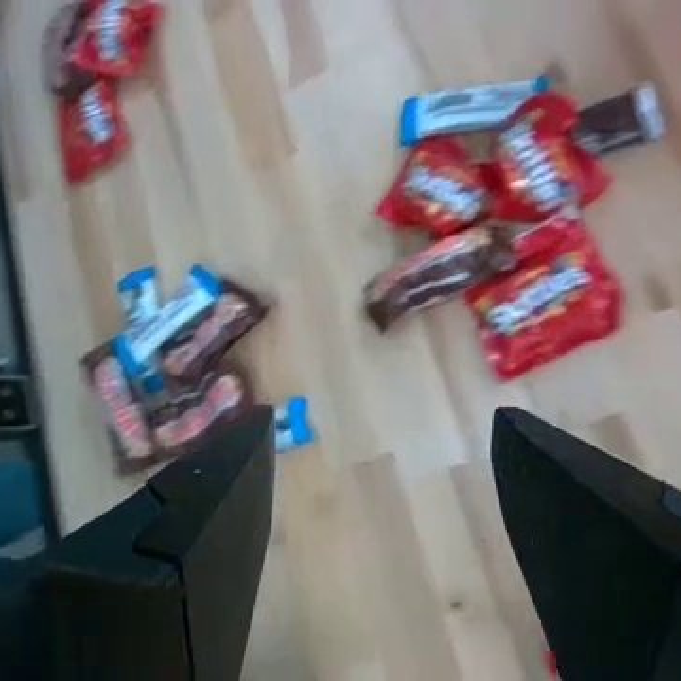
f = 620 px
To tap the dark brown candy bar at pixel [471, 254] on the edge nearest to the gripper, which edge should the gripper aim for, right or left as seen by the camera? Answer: left
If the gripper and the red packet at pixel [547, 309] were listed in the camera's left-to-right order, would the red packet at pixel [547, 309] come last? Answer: yes
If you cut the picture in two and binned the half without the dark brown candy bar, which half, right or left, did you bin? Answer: left
